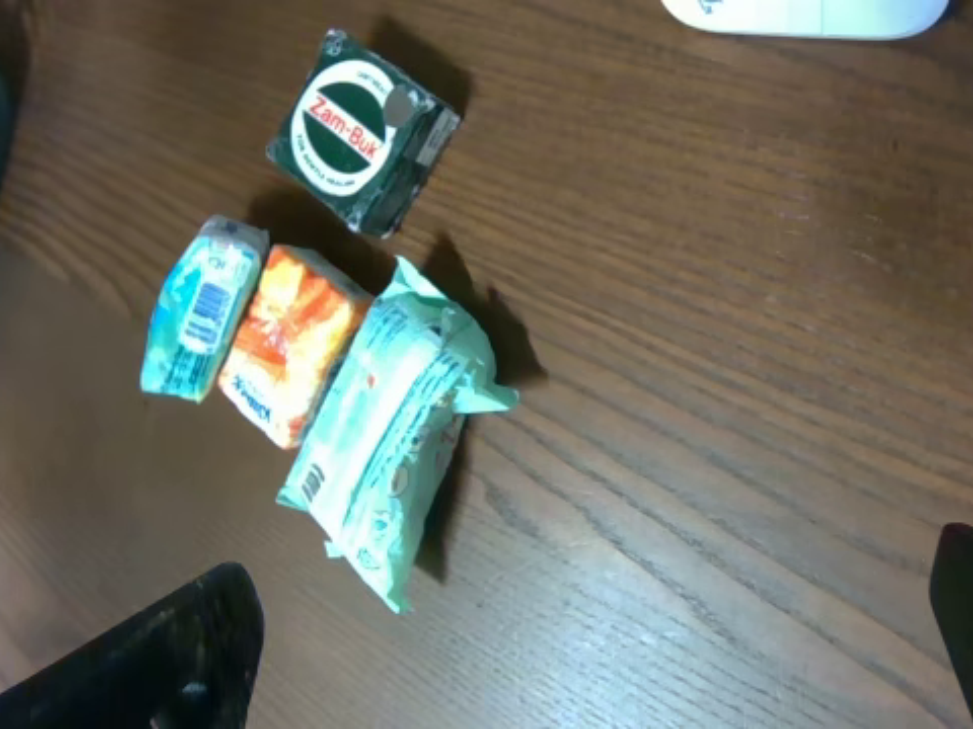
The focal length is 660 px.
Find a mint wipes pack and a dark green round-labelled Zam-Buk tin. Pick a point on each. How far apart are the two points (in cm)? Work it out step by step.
Mint wipes pack: pixel (390, 430), depth ≈ 24.7 cm
Dark green round-labelled Zam-Buk tin: pixel (361, 130), depth ≈ 26.8 cm
Difference in the image plane ≈ 12.2 cm
Depth difference = 26.8 - 24.7 = 2.1 cm
Straight-line distance = √(difference in the image plane² + depth difference²) = √(12.2² + 2.1²) = 12.4 cm
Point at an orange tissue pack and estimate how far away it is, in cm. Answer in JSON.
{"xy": [292, 337], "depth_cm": 27.2}
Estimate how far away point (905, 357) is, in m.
0.208
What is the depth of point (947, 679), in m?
0.203
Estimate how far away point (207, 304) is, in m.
0.276
